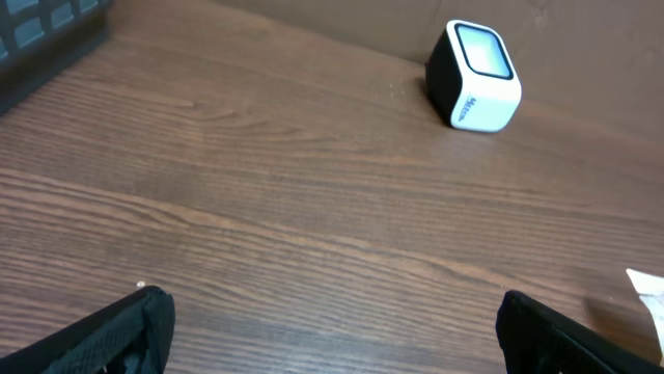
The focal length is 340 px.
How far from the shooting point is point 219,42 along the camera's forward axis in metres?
0.407

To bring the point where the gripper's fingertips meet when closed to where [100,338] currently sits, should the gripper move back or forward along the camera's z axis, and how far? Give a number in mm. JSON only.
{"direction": "back", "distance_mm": 26}

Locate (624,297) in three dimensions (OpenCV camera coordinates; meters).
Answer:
(0.253, 0.095, 0.290)

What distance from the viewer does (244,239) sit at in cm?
22.6

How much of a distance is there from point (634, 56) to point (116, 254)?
710mm

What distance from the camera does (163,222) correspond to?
21.8 centimetres

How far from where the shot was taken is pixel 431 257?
0.261 meters

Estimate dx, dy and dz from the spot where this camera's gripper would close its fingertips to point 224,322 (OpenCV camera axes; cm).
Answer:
(-5.9, 4.1, 9.1)

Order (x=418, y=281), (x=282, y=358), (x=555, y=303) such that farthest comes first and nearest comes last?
1. (x=555, y=303)
2. (x=418, y=281)
3. (x=282, y=358)

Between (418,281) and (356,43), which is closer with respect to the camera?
(418,281)

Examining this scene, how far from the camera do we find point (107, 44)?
340 mm

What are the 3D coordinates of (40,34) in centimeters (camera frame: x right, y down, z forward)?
(-21.1, -11.1, 24.1)

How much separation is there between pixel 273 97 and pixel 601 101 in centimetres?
56.0

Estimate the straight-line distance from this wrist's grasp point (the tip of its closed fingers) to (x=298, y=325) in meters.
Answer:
0.113

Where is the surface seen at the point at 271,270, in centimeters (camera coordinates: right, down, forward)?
(-3.9, 5.3, 21.6)

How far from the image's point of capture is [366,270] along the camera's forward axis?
9.29 inches

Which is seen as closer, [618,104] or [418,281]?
[418,281]

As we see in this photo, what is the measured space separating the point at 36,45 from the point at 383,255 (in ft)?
0.962

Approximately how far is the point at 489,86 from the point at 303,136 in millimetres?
230

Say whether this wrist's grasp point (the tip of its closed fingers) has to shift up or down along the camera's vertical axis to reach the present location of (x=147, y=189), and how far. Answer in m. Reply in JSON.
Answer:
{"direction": "up", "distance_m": 0.033}

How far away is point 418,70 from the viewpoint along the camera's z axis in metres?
0.518

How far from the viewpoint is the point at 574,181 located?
0.410m

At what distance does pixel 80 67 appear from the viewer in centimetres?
30.3

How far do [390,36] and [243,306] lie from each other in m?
0.458

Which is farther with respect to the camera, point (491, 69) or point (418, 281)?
point (491, 69)

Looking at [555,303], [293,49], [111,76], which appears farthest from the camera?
[293,49]
